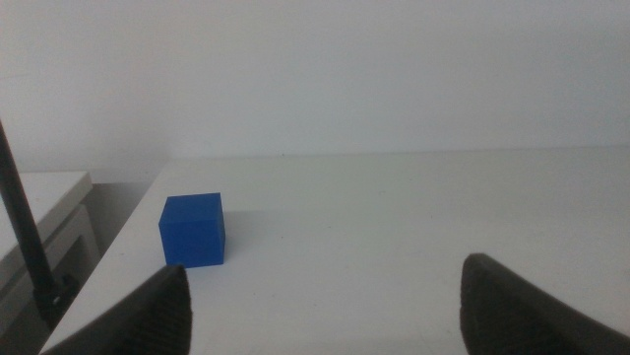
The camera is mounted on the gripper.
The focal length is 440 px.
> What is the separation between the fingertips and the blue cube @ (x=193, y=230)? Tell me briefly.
About 30.6 cm from the blue cube @ (x=193, y=230).
